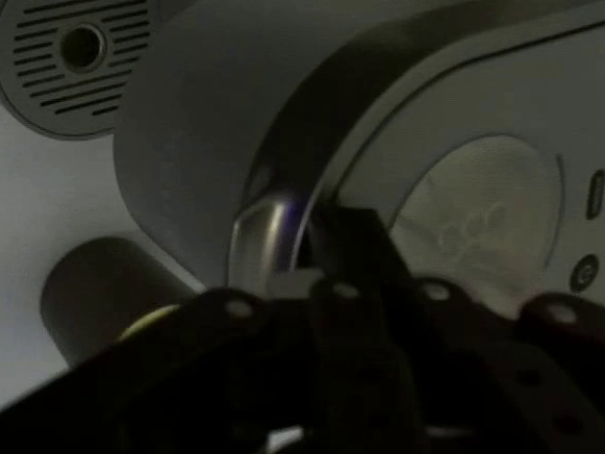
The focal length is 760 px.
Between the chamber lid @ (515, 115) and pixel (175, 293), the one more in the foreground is the chamber lid @ (515, 115).
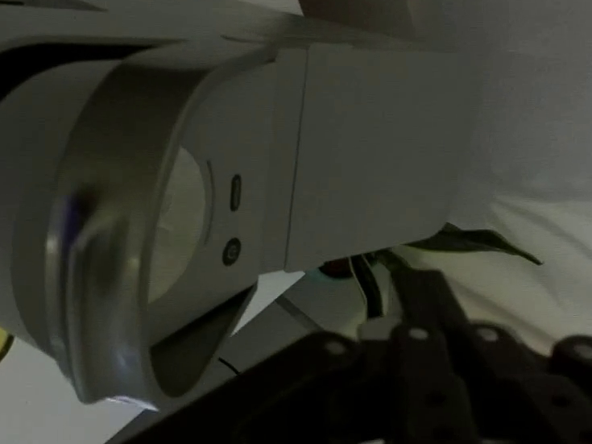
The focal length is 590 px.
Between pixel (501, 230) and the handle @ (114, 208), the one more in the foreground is the handle @ (114, 208).
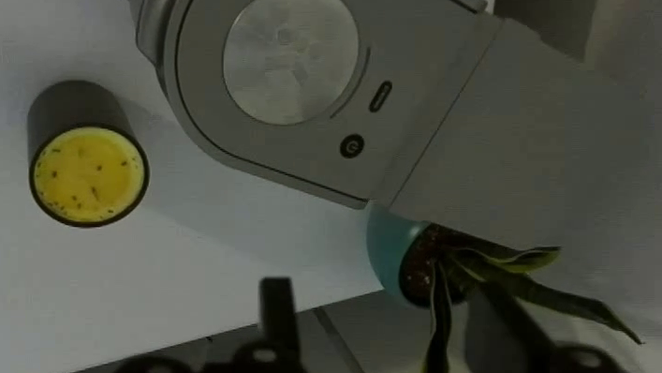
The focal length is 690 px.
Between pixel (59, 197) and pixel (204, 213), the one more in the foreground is pixel (59, 197).
